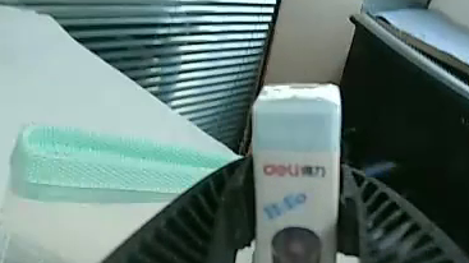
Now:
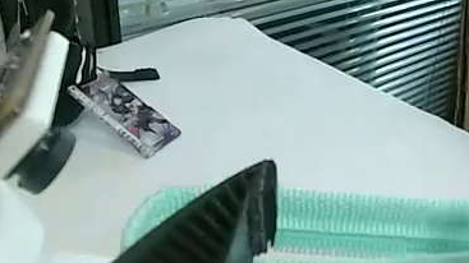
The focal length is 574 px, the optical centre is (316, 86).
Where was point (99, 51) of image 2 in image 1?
out of view
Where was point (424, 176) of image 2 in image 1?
hidden
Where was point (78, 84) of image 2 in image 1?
out of view
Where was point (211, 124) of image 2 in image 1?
out of view
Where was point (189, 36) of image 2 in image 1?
out of view
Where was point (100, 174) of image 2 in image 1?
out of view
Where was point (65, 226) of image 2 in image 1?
out of view
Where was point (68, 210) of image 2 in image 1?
out of view
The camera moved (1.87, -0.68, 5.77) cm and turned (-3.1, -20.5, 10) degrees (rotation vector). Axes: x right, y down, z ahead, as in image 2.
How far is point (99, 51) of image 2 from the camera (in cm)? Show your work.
Match in image 1: out of view, so can't triangulate
Estimated depth ≈ 70.2 cm
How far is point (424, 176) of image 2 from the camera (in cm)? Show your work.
Match in image 1: hidden, so can't triangulate
Estimated depth ≈ 52.0 cm
